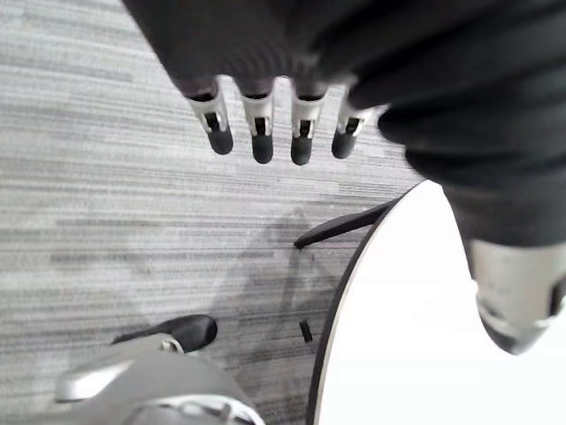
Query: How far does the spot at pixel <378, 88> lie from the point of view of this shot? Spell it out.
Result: Seven centimetres.
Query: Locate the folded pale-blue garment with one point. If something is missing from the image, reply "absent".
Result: absent
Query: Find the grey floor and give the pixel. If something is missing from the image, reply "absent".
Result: <105, 203>
